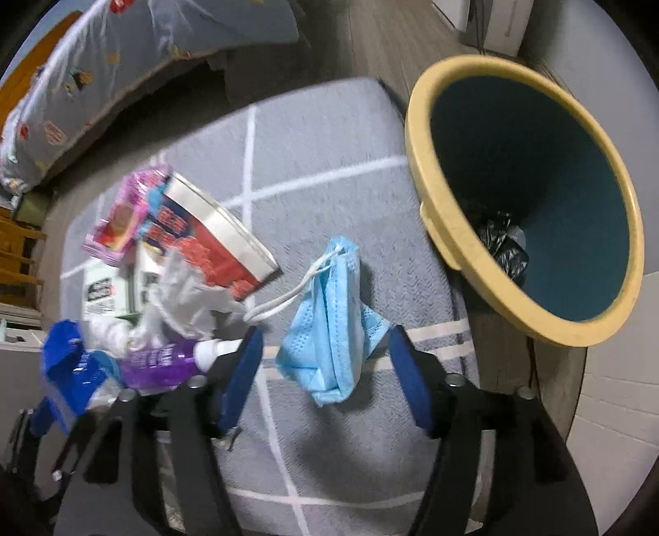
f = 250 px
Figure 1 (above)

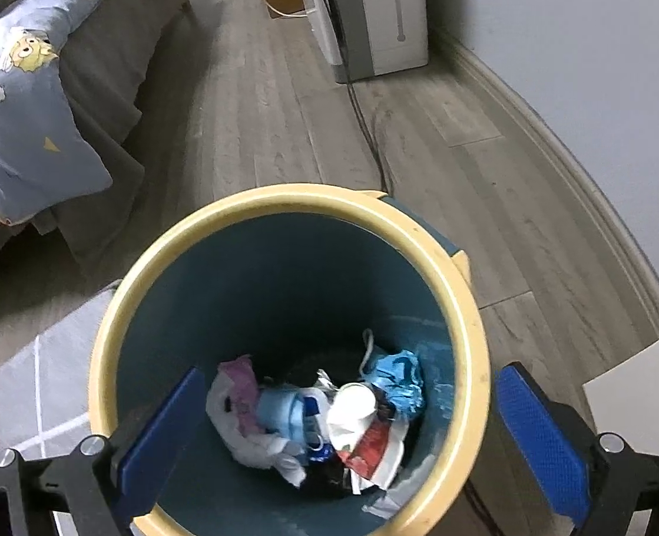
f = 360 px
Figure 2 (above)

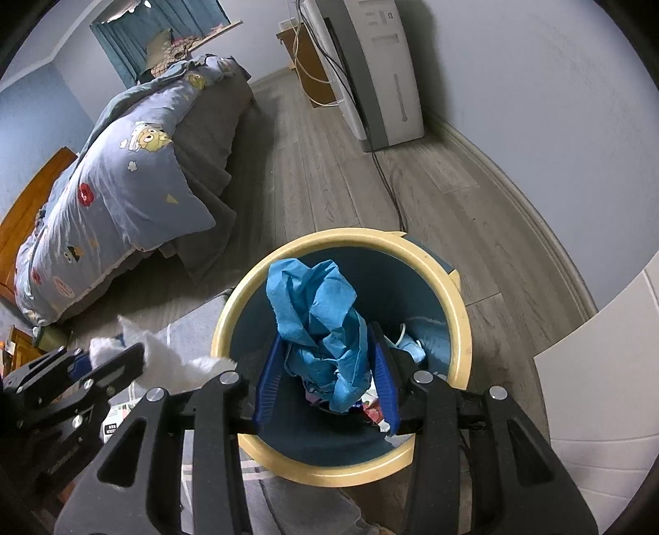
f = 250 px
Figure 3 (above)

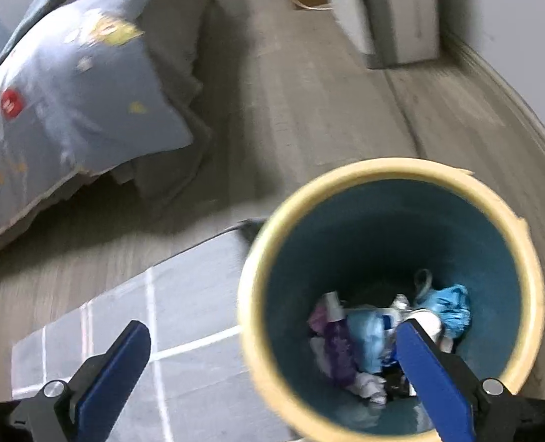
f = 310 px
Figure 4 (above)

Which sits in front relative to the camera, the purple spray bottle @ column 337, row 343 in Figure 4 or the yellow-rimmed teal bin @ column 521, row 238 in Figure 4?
Pretty sure it's the yellow-rimmed teal bin.
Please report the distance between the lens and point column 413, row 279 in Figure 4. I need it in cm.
About 41.6 cm.
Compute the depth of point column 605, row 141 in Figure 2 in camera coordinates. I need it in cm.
About 36.1 cm from the camera.
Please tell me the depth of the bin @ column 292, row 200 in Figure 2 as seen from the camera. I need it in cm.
Approximately 24.8 cm.
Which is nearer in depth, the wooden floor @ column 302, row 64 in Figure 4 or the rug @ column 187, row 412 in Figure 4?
The rug, by the look of it.
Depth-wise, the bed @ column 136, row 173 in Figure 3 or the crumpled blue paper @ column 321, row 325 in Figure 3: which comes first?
The crumpled blue paper sits closer.
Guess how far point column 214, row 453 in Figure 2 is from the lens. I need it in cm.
Roughly 30.0 cm from the viewpoint.
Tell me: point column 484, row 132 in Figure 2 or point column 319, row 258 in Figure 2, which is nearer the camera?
Going with point column 319, row 258 in Figure 2.
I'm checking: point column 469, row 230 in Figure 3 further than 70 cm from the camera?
No.
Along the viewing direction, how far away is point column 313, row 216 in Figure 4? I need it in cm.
It's about 29.4 cm away.
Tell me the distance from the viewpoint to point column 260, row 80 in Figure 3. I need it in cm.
It's about 223.8 cm away.
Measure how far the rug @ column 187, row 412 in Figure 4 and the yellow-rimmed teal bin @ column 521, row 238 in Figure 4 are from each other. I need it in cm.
Close to 34.4 cm.
